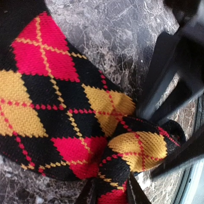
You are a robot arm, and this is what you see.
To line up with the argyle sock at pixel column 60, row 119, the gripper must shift left.
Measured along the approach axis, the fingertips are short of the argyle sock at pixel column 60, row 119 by 0.6 centimetres.
